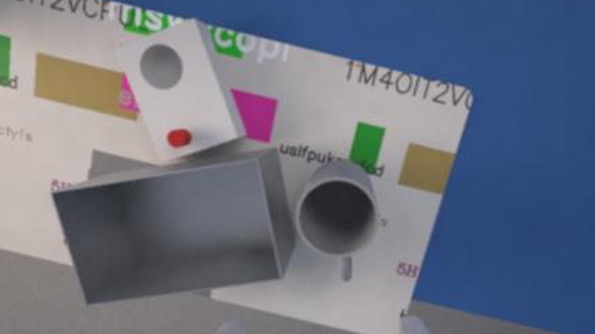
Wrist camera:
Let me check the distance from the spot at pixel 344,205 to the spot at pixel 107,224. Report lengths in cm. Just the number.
23.4
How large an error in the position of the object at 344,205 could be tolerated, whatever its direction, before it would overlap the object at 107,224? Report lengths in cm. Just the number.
2.2
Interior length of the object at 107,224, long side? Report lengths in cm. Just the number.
17.3
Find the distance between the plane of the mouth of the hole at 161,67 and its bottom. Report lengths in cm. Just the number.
2.2
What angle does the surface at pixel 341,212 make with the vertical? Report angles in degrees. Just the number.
89
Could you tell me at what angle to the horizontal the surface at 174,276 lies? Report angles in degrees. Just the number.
90
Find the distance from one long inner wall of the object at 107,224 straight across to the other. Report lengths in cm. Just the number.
10.1
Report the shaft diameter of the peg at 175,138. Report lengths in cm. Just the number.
1.6
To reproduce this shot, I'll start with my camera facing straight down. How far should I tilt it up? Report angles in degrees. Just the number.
11
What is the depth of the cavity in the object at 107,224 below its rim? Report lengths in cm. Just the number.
8.9
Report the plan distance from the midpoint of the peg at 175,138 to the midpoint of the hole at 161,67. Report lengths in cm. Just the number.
6.4
